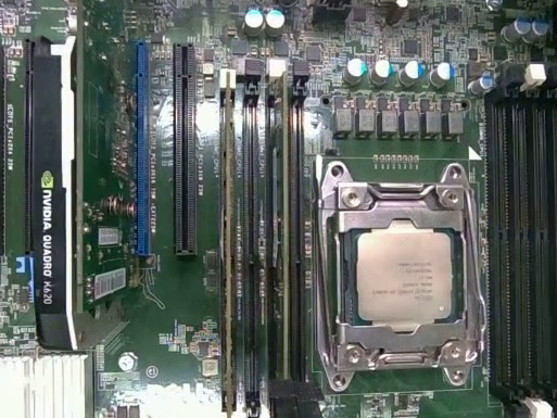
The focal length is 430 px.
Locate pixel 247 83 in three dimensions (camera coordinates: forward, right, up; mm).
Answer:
(182, -13, 52)

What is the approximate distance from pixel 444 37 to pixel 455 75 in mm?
19

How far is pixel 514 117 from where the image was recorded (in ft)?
0.67

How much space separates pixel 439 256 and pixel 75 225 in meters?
0.15

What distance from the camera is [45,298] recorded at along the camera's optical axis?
0.11 metres

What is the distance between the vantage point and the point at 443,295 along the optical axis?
0.628 ft

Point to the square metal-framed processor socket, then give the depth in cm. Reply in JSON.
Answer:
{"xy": [404, 273], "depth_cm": 19.0}

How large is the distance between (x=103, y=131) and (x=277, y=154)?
0.08 meters

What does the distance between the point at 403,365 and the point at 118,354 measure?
12.5 cm

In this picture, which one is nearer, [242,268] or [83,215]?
[83,215]

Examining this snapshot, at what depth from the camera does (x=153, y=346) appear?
18.2cm

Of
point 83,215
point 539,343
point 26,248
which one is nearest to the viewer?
point 83,215

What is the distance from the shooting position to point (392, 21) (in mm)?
204

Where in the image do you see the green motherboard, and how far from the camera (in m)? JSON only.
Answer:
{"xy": [181, 327], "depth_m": 0.184}

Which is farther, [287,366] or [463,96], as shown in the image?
[463,96]

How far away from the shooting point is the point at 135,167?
0.17 meters

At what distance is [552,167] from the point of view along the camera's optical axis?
0.675 ft

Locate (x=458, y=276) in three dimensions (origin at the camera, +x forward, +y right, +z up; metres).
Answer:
(0.195, 0.081, -0.031)

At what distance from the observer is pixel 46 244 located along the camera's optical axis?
0.376ft
